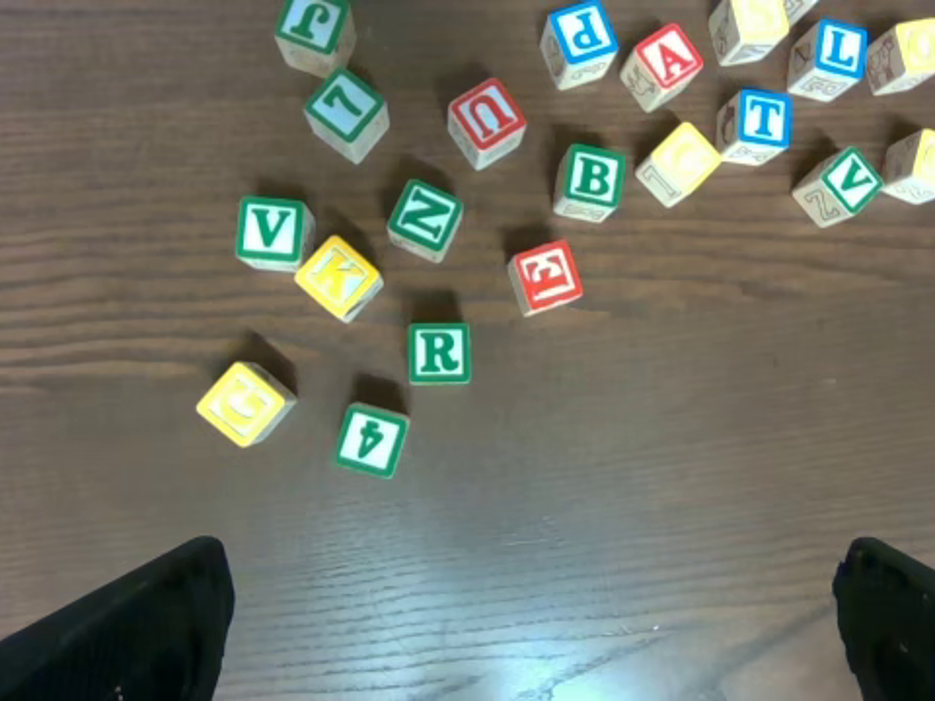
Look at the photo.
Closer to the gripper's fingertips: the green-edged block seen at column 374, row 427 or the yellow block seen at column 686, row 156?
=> green-edged block
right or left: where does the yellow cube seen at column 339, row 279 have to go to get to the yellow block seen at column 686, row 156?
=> right
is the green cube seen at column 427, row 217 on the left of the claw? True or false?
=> True.
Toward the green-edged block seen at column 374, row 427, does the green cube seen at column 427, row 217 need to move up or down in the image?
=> down
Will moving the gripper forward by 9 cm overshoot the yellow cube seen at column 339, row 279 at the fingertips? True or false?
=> False.
